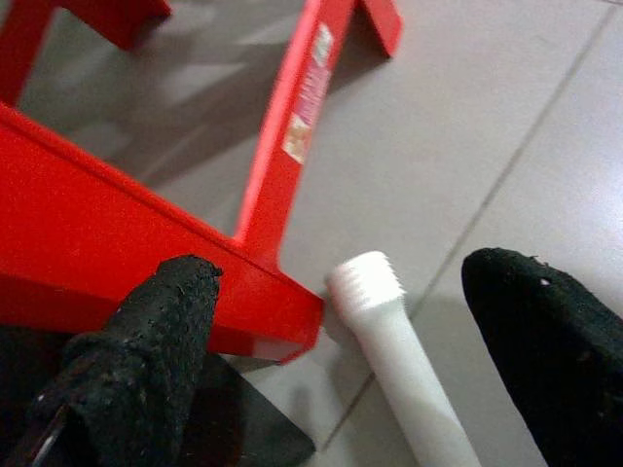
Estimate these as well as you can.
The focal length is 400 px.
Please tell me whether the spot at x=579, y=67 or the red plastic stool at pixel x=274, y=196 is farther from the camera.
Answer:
The spot at x=579, y=67
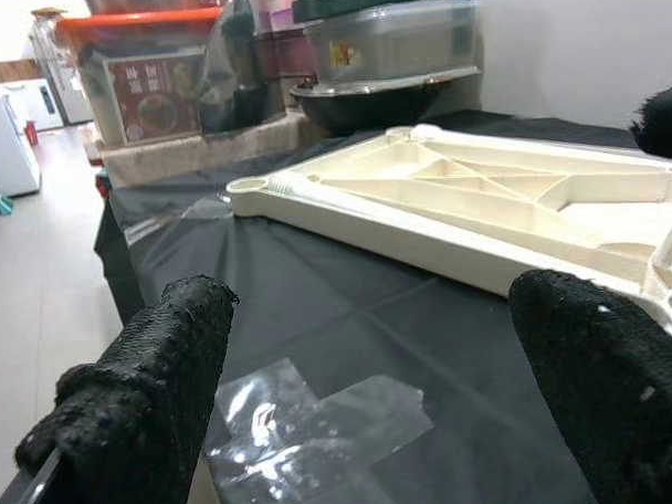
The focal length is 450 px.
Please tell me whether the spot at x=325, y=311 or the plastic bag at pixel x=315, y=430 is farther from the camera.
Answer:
The spot at x=325, y=311
